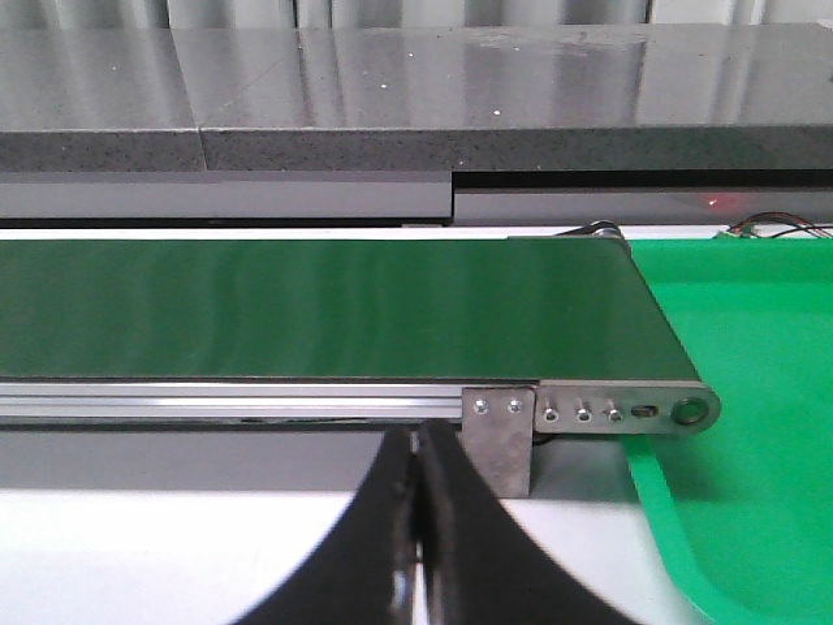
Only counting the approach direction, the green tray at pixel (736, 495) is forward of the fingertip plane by 0.166 meters.
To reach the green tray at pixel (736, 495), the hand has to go right.
